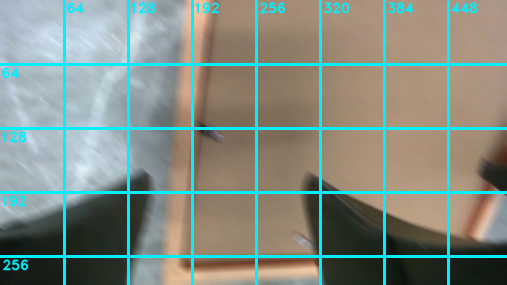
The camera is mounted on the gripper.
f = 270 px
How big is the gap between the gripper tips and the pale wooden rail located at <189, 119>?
6.3 centimetres
